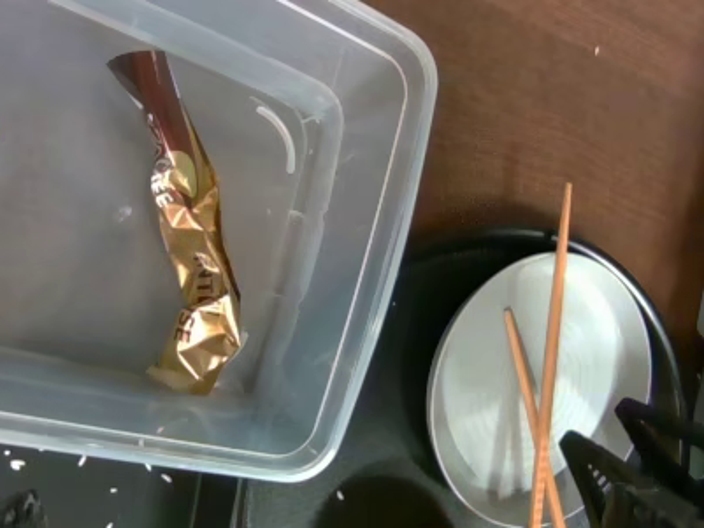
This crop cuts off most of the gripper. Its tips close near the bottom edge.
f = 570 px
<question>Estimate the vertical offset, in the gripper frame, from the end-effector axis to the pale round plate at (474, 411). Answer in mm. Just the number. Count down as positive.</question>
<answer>150</answer>
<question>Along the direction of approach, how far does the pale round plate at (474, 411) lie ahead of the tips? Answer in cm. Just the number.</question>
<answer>24.2</answer>
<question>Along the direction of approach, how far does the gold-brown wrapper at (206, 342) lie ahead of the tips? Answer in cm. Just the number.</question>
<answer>17.3</answer>
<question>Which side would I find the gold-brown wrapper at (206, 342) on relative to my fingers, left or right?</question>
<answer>left</answer>
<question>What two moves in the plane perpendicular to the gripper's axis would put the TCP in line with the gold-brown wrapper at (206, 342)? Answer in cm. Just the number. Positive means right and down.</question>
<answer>[-5.9, 6.1]</answer>
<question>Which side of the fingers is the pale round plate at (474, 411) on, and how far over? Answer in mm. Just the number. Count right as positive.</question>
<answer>97</answer>
